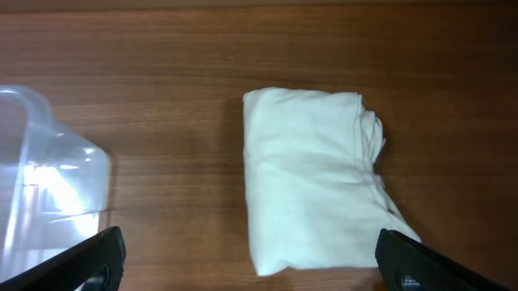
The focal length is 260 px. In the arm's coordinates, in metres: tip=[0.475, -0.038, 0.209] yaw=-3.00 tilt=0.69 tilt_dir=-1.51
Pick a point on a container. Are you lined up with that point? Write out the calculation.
Container: at (47, 166)
Where the gripper would land if lowered straight down: (243, 221)
Error right in the picture ~ -0.152 m
Error up in the picture ~ 0.041 m
Picture right, in the arm's axes = (cos(yaw), sin(yaw)) = (cos(-3.00), sin(-3.00)) = (-0.990, -0.141)
Picture up, in the arm's axes = (-sin(yaw), cos(yaw)) = (0.141, -0.990)
Move = error right * picture right + error up * picture up = -0.152 * (-0.990, -0.141) + 0.041 * (0.141, -0.990) = (0.156, -0.019) m
Goal = tip + move = (0.475, -0.038) + (0.156, -0.019) = (0.631, -0.057) m
Length of the move = sqrt(0.156**2 + (-0.019)**2) = 0.157 m
Lined up (within 0.02 m)? 0.157 >= 0.02, so no
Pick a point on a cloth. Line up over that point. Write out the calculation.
Cloth: at (322, 208)
Where the gripper would land if lowered straight down: (243, 221)
Error right in the picture ~ 0.072 m
Error up in the picture ~ 0.014 m
Picture right, in the arm's axes = (cos(yaw), sin(yaw)) = (cos(-3.00), sin(-3.00)) = (-0.990, -0.141)
Picture up, in the arm's axes = (-sin(yaw), cos(yaw)) = (0.141, -0.990)
Move = error right * picture right + error up * picture up = 0.072 * (-0.990, -0.141) + 0.014 * (0.141, -0.990) = (-0.069, -0.024) m
Goal = tip + move = (0.475, -0.038) + (-0.069, -0.024) = (0.406, -0.062) m
Length of the move = sqrt((-0.069)**2 + (-0.024)**2) = 0.073 m
Lined up before the move (within 0.02 m)? 0.073 >= 0.02, so no
